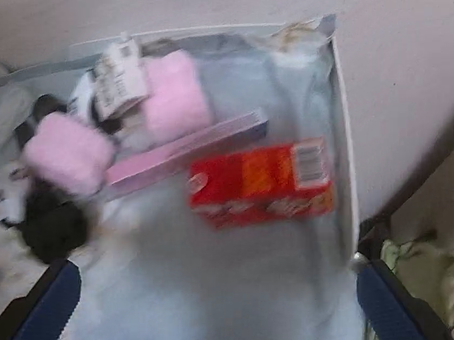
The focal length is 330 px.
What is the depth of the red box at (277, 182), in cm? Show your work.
Real size ~ 7.5 cm
Opposite edges: (189, 195), (329, 175)
Apparent size = sqrt((329 - 189)**2 + (195 - 175)**2) = 141 px
Distance from the camera = focal length * real size / apparent size = 330 * 7.5 / 141 = 17.6 cm
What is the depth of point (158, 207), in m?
0.223
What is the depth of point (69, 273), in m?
0.097
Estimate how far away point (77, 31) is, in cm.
26.8
